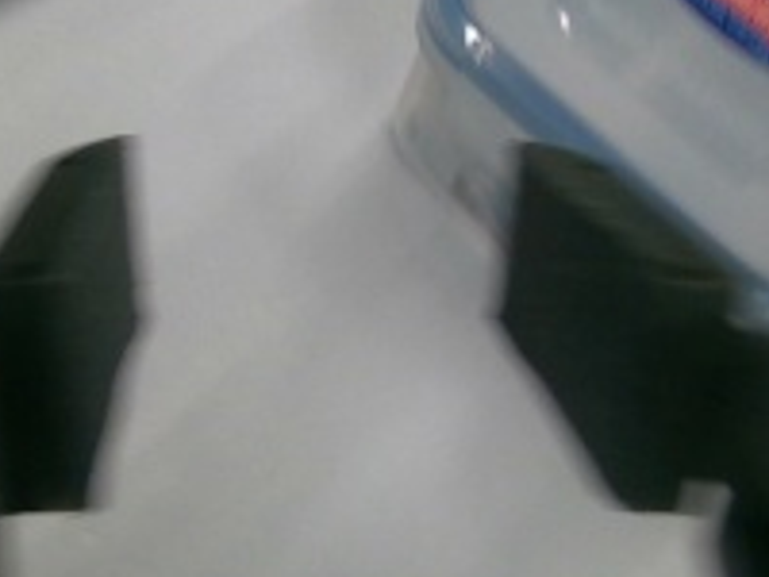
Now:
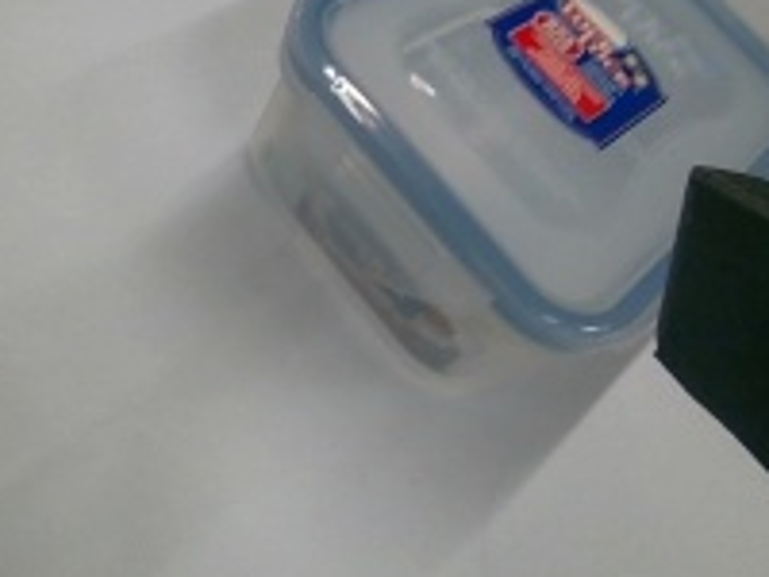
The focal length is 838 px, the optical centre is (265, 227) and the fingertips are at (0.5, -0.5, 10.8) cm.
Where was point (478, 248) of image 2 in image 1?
[669, 224]
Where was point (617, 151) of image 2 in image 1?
out of view
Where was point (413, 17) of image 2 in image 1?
out of view
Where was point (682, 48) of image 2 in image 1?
out of view
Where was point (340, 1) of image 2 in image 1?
out of view
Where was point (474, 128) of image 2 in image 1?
[652, 88]
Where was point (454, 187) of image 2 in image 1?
[633, 158]
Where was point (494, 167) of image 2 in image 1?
[679, 130]
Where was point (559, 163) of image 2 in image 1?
[758, 114]
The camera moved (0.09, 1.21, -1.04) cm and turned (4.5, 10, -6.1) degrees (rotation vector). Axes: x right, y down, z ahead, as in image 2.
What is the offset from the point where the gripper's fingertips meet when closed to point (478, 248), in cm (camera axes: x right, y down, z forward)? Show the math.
Match in image 1: (669, 224)
Lens distortion: small
With the camera's turn undone = (669, 224) rotated by (-4.5, -10, 6.1) degrees = (498, 321)
Parallax in y = 321 - 248 = 73 px
Pixels from centre = 321 - 227 = 94 px
Depth = (focal length * move down - pixels from centre * move ahead) / parallax = (838 * 1.21 - 94 * (-1.04)) / 73 = (1013.98 - (-97.76)) / 73 = 1111.74 / 73 = 15.2 cm
Right of the camera = (x - centre x) * depth / focal length = (478 - 265) * 15.2 / 838 = 3.9 cm
Down from the camera = (y - centre y) * depth / focal length = (248 - 227) * 15.2 / 838 = 0.4 cm
Offset = (right, down, depth) - fingertips = (3.9, 0.4, 15.2) - (0.5, -0.5, 10.8) = (3.4, 0.9, 4.4) cm
Between the fingers? no
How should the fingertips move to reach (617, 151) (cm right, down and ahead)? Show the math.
Match in image 1: out of view, so can't triangulate
Estimated depth ~ 17.1 cm
Right of the camera = (x - centre x) * depth / focal length = (617 - 265) * 17.1 / 838 = 7.2 cm
Down from the camera = (y - centre y) * depth / focal length = (151 - 227) * 17.1 / 838 = -1.6 cm
Offset = (right, down, depth) - fingertips = (7.2, -1.6, 17.1) - (0.5, -0.5, 10.8) = (6.7, -1.1, 6.3) cm
Between the fingers? no
